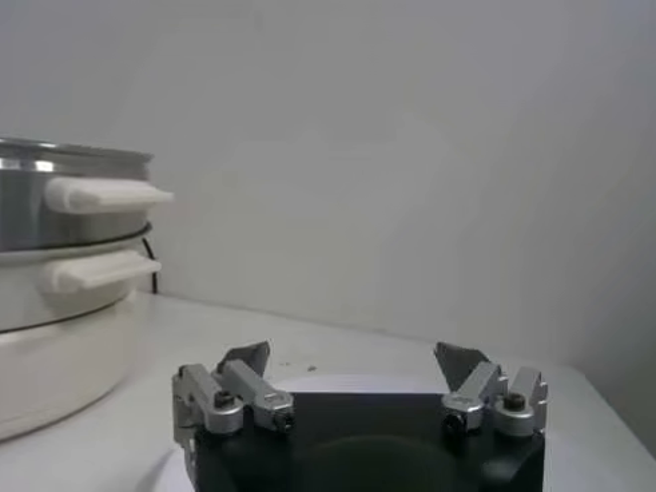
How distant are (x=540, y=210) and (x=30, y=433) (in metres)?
0.588

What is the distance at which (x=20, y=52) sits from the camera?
2.309ft

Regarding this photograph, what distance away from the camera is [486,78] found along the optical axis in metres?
0.562

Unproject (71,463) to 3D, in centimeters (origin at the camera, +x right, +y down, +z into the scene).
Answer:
(-17.8, 15.0, 30.5)

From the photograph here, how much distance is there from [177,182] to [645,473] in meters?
0.659

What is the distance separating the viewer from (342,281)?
64.9cm

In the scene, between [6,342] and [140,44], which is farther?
[140,44]

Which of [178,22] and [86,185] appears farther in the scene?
[178,22]

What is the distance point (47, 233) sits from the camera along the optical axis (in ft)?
1.007

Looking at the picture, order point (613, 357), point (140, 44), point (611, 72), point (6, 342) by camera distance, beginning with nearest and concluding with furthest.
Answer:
point (6, 342) < point (611, 72) < point (613, 357) < point (140, 44)

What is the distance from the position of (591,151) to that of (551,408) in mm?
318

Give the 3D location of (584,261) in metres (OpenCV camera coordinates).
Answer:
(0.337, 0.020, 0.574)

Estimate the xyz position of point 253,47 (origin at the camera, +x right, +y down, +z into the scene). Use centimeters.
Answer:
(-10.4, -27.7, 62.1)

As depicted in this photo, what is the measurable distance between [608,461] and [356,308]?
1.158 feet

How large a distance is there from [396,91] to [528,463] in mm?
531

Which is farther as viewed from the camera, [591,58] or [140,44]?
[140,44]

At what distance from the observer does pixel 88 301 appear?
0.351m

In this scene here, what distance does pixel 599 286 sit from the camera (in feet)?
1.887

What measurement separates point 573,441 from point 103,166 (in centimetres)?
46.7

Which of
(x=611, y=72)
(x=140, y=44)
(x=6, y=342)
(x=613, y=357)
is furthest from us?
(x=140, y=44)

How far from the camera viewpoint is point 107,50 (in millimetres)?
670

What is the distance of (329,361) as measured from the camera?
1.714 ft

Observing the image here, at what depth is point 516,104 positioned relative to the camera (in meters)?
0.560
